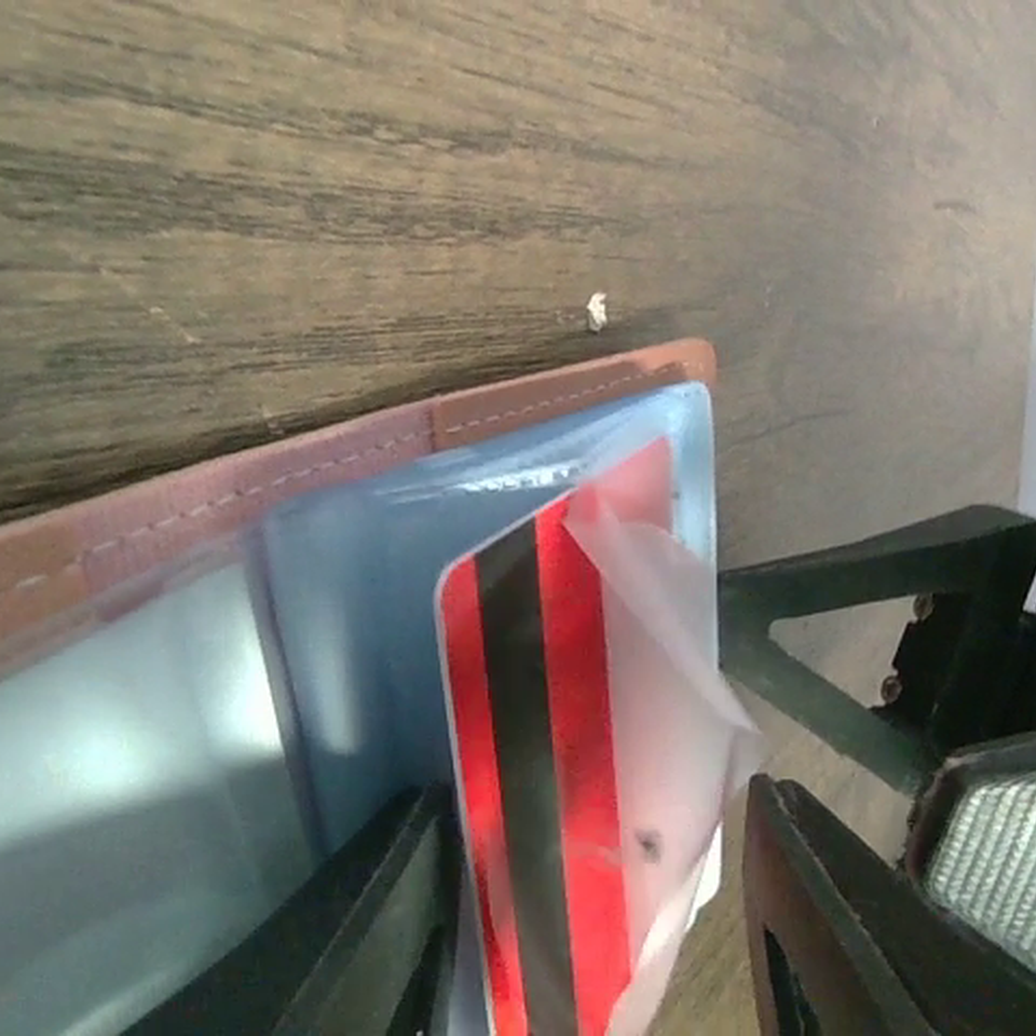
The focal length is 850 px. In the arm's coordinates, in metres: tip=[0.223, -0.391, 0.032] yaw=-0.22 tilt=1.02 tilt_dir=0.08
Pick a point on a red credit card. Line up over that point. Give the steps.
Red credit card: pixel (523, 609)
Going straight down, the gripper lands at: (540, 813)
Gap right in the picture ≈ -0.003 m
Gap up in the picture ≈ 0.026 m
Picture right, in the arm's axes = (cos(yaw), sin(yaw)) = (cos(-0.22), sin(-0.22)) = (0.976, -0.218)
Picture up, in the arm's axes = (-sin(yaw), cos(yaw)) = (0.218, 0.976)
Move = gap right × picture right + gap up × picture up = -0.003 × (0.976, -0.218) + 0.026 × (0.218, 0.976) = (0.003, 0.026) m
New position = tip + move = (0.223, -0.391) + (0.003, 0.026) = (0.226, -0.365) m
Distance to move = √(0.003² + 0.026²) = 0.026 m
Lined up already (within 0.02 m)? 0.026 ≥ 0.02, so no
